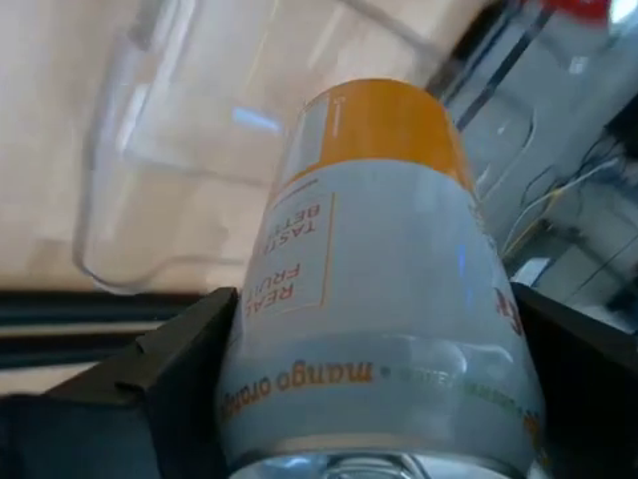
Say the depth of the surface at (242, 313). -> I'd say 8.6 centimetres.
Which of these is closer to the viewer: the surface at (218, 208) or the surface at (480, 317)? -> Closer: the surface at (480, 317)
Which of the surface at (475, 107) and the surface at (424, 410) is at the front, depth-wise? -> Pretty sure it's the surface at (424, 410).
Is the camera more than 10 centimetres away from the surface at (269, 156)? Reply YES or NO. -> YES
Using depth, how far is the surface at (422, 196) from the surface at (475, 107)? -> 34.1 centimetres
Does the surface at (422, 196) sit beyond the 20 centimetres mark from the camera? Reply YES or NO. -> NO
